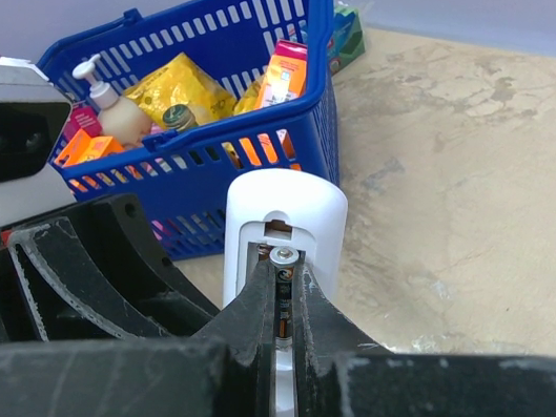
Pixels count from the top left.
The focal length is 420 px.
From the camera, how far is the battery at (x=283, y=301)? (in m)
0.128
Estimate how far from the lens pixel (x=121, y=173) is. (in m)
0.386
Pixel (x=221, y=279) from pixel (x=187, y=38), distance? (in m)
0.317
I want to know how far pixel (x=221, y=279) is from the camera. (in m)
0.489
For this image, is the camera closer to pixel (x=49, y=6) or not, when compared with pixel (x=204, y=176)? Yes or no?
No.
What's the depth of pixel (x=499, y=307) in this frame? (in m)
0.358
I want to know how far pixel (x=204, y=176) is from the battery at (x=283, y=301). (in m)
0.271
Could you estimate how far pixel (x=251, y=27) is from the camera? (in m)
0.531
